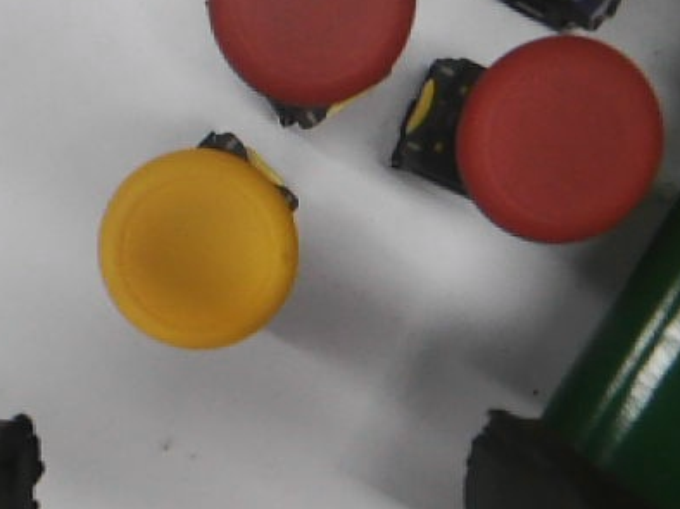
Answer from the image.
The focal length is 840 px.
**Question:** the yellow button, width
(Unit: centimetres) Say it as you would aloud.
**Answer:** Four centimetres

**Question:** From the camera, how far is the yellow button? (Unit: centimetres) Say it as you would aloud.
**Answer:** Sixteen centimetres

